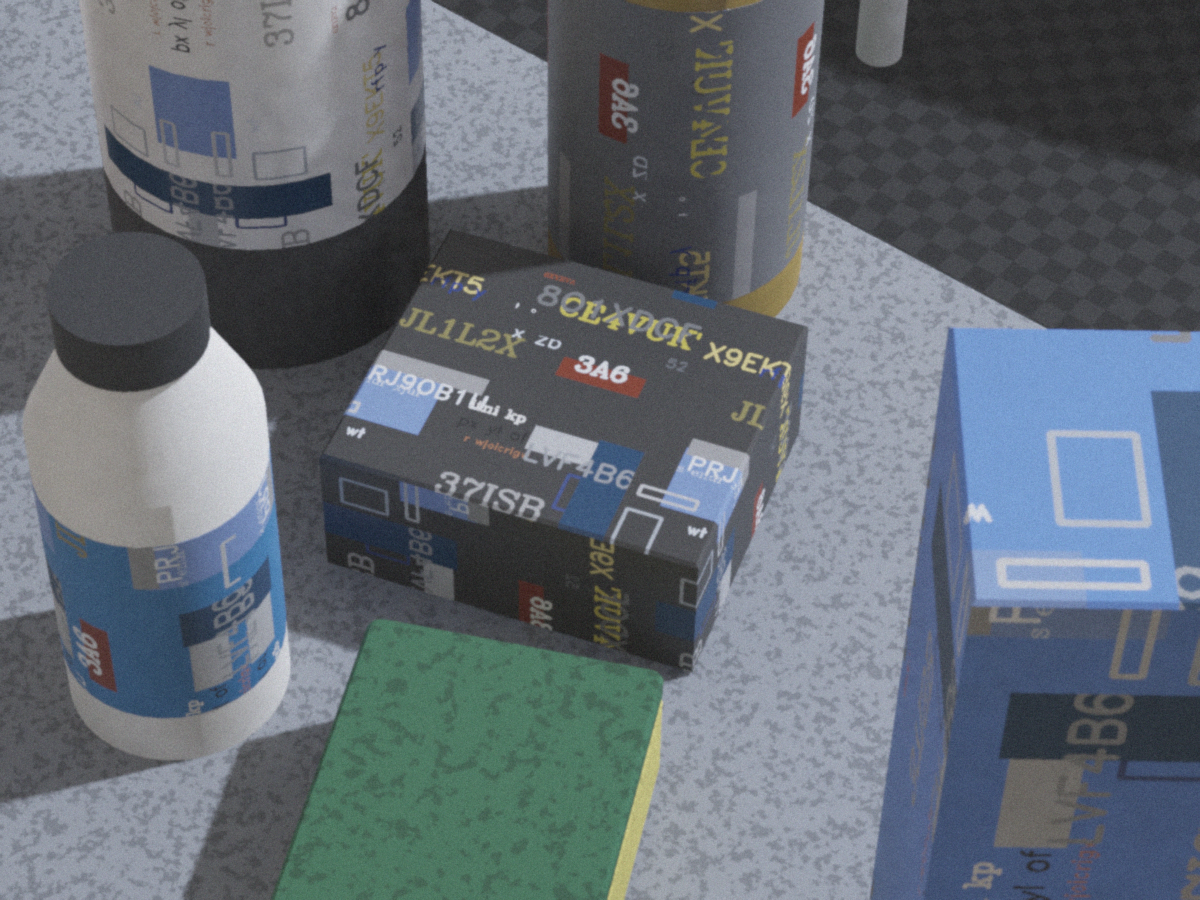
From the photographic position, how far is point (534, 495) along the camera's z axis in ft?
2.23

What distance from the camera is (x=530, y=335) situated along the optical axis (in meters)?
0.71

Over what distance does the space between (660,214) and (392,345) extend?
6.9cm

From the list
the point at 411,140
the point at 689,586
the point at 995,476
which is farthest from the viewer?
the point at 411,140

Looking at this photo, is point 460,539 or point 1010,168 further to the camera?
point 1010,168

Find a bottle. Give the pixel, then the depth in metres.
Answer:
(156, 505), 0.617 metres

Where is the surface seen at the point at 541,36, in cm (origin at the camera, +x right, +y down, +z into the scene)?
(-3.6, -25.2, 195.0)

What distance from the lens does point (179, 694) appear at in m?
0.66

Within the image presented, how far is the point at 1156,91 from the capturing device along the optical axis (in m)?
1.92

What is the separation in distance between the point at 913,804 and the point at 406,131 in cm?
23.2

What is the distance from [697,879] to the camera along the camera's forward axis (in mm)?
661

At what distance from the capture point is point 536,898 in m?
0.62

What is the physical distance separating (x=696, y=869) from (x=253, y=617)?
10.5 cm

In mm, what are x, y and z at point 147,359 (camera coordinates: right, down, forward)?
(-85, -17, 599)

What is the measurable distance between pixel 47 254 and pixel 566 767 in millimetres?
219

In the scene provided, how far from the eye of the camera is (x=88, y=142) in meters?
0.80

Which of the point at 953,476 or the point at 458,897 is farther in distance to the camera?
the point at 458,897

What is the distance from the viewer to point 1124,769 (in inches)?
20.36
